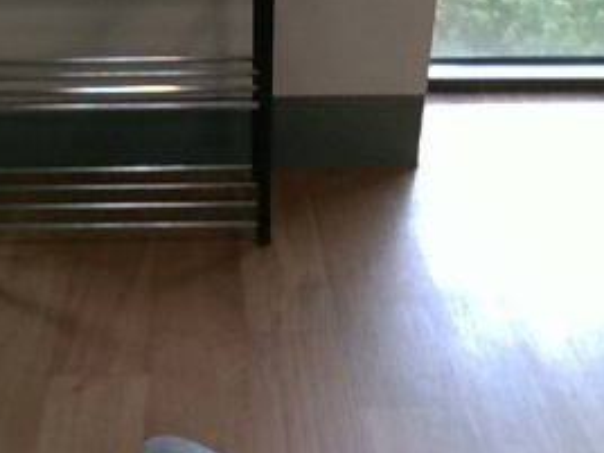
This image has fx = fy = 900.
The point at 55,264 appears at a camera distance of 1.12 m.
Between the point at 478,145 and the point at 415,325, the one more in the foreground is the point at 415,325.
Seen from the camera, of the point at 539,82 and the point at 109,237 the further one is the point at 539,82.
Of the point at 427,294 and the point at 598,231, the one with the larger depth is the point at 598,231.
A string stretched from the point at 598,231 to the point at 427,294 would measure 0.32 m.
